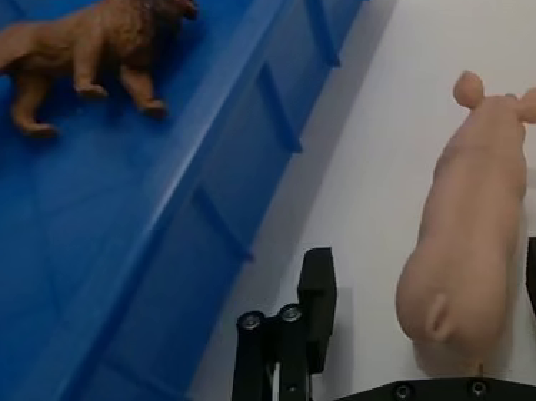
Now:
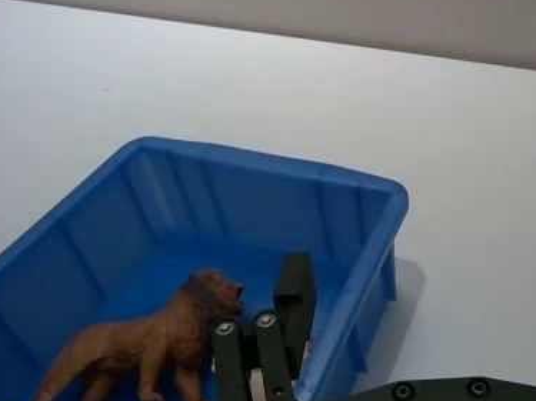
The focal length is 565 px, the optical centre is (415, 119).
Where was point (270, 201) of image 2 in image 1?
out of view
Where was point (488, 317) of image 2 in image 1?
[476, 13]
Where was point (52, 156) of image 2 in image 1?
out of view
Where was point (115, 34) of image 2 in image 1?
out of view
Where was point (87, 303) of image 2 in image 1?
[6, 14]
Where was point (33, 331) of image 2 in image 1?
out of view
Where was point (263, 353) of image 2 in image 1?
on the gripper
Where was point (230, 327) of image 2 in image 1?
on the gripper
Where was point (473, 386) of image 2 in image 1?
on the gripper
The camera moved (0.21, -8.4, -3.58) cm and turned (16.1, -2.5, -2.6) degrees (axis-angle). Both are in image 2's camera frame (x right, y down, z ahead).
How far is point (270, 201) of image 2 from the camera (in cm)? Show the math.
Same point in image 1: out of view, so can't triangulate
Depth by eye ≈ 33.0 cm
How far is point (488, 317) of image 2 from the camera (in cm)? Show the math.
Same point in image 1: (476, 13)
Lens distortion: small
With the camera's turn undone = (476, 13) rotated by (-16.1, 2.5, 2.6) degrees = (501, 176)
Shift in y = 176 - 317 = -141 px
Pixels from centre = 176 - 119 = 57 px
Depth = (focal length × move down - pixels from centre × move ahead) / shift = (565 × (-8.4) - 57 × (-3.58)) / (-141) = (-4746 - (-204.06)) / (-141) = -4541.94 / (-141) = 32.2 cm
